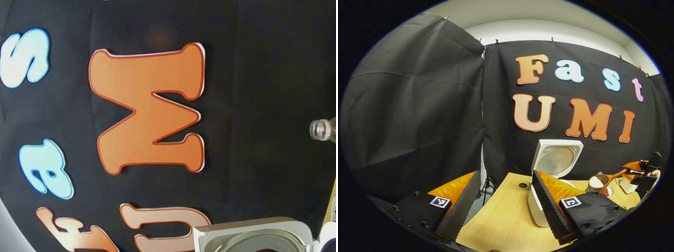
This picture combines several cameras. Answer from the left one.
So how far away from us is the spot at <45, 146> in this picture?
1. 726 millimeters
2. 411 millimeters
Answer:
1. 726 millimeters
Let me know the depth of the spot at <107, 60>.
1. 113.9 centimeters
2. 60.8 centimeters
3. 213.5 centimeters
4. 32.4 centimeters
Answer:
2. 60.8 centimeters
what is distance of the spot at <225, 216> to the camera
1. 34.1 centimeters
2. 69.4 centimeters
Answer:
2. 69.4 centimeters
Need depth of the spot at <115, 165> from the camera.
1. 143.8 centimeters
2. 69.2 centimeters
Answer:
2. 69.2 centimeters
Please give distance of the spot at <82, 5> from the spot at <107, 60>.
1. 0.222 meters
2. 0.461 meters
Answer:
1. 0.222 meters
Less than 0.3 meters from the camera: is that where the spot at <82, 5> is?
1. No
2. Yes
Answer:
1. No
